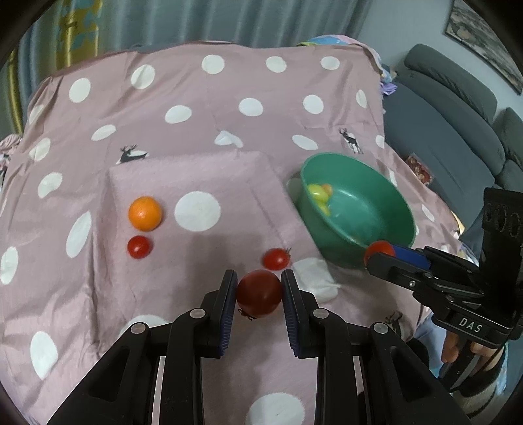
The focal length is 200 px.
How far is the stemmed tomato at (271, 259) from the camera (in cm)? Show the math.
Physical size: about 3.6 cm
Edges: (261, 259), (290, 259)
Apparent size = 290 - 261 = 29 px
Depth = focal length * physical size / apparent size = 200 * 3.6 / 29 = 24.8 cm
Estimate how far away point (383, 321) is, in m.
0.223
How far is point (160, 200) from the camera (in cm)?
27.8
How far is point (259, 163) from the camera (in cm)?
33.8
